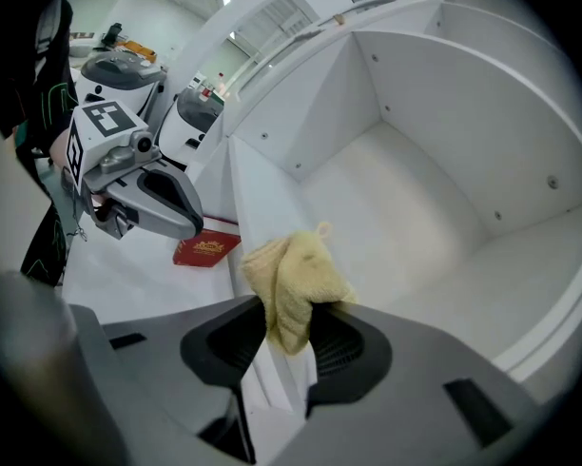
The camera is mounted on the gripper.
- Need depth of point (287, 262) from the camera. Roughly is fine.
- In camera coordinates, point (287, 262) has a depth of 0.10 meters.
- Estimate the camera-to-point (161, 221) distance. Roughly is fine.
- Measured from the camera, point (161, 221) is 0.10 meters away.
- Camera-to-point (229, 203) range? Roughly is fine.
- Point (229, 203) lies at roughly 0.40 meters from the camera.
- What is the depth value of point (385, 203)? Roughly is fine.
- Point (385, 203) lies at roughly 0.27 meters from the camera.
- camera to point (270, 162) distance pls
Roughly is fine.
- The depth of point (270, 162) is 0.31 meters.
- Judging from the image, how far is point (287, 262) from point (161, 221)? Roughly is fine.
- Point (287, 262) and point (161, 221) are 0.12 meters apart.
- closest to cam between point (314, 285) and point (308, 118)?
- Checking point (314, 285) against point (308, 118), the one with less depth is point (314, 285).
